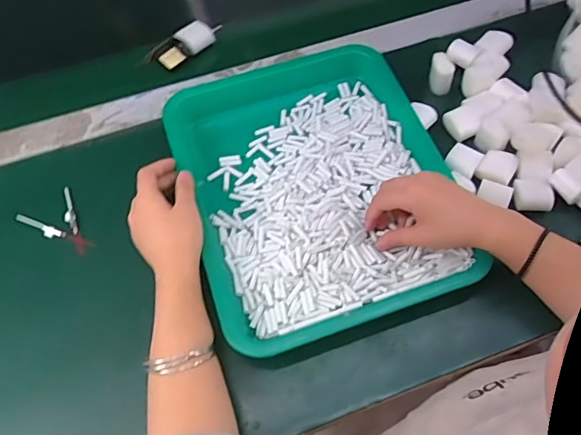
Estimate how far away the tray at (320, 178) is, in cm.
49.9
